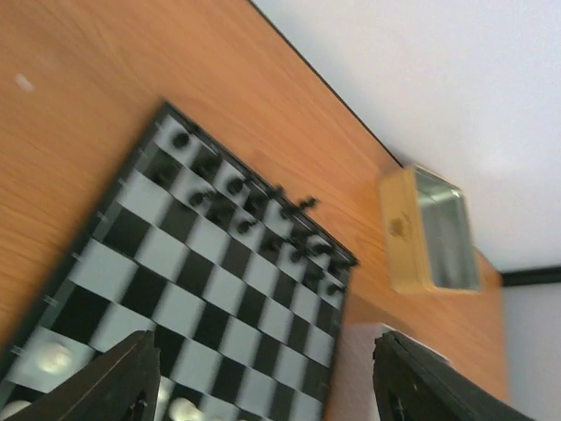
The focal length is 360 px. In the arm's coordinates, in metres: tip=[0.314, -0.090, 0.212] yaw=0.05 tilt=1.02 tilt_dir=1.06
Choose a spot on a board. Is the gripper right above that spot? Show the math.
Board: at (241, 304)
Spot straight below the gripper: (74, 360)
Offset right in the image ~ 0.123 m
Offset up in the image ~ 0.046 m
Image right, in the arm's axes = (cos(yaw), sin(yaw)) = (cos(0.05), sin(0.05)) = (0.999, 0.050)
Image up, in the arm's axes = (-sin(yaw), cos(yaw)) = (-0.050, 0.999)
Move = offset right * image right + offset up * image up = 0.123 * (0.999, 0.050) + 0.046 * (-0.050, 0.999) = (0.121, 0.052) m
Goal = tip + move = (0.314, -0.090) + (0.121, 0.052) = (0.435, -0.038) m
Length of the move = sqrt(0.121**2 + 0.052**2) = 0.132 m
Lined up (within 0.02 m)? 0.132 >= 0.02, so no
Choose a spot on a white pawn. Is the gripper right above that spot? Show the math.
White pawn: at (184, 412)
Spot straight below the gripper: (74, 360)
Offset right in the image ~ 0.073 m
Offset up in the image ~ -0.035 m
Image right, in the arm's axes = (cos(yaw), sin(yaw)) = (cos(0.05), sin(0.05)) = (0.999, 0.050)
Image up, in the arm's axes = (-sin(yaw), cos(yaw)) = (-0.050, 0.999)
Move = offset right * image right + offset up * image up = 0.073 * (0.999, 0.050) + (-0.035) * (-0.050, 0.999) = (0.075, -0.031) m
Goal = tip + move = (0.314, -0.090) + (0.075, -0.031) = (0.389, -0.121) m
Length of the move = sqrt(0.075**2 + (-0.031)**2) = 0.081 m
Lined up (within 0.02 m)? 0.081 >= 0.02, so no
